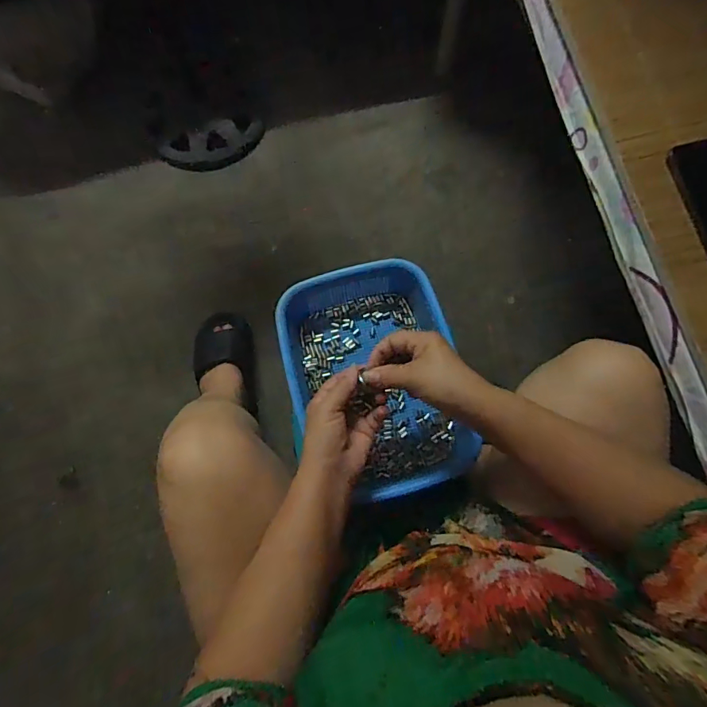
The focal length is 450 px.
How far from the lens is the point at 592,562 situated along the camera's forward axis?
44.3 cm

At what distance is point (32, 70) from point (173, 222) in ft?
1.381

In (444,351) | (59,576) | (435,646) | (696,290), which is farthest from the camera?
(59,576)

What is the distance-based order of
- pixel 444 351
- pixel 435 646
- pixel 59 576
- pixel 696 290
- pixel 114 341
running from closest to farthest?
pixel 435 646 → pixel 444 351 → pixel 696 290 → pixel 59 576 → pixel 114 341

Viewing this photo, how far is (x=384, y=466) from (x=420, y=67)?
85.3 cm

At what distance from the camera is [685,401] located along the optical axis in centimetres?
51.3

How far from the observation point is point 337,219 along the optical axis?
0.958 m

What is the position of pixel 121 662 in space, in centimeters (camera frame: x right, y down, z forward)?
(-41.6, 55.4, 80.8)

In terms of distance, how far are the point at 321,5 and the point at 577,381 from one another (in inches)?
35.39

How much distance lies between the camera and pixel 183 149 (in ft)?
3.347

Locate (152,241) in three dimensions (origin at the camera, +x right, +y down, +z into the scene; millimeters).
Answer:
(-451, -250, 1007)

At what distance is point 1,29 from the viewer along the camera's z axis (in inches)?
35.65

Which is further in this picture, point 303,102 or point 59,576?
point 303,102

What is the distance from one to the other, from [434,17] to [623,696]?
107.6cm

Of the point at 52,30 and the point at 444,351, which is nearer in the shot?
the point at 444,351

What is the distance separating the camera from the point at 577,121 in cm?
60.3

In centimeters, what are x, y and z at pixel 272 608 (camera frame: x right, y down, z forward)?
(-6.8, 21.5, 38.0)

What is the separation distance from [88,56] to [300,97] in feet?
1.428

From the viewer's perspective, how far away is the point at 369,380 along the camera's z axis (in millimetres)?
468

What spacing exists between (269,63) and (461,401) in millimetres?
890

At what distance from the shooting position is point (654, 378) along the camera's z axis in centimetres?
44.7

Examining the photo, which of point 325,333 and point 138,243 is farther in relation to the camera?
point 138,243

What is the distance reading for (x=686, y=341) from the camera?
1.655 feet
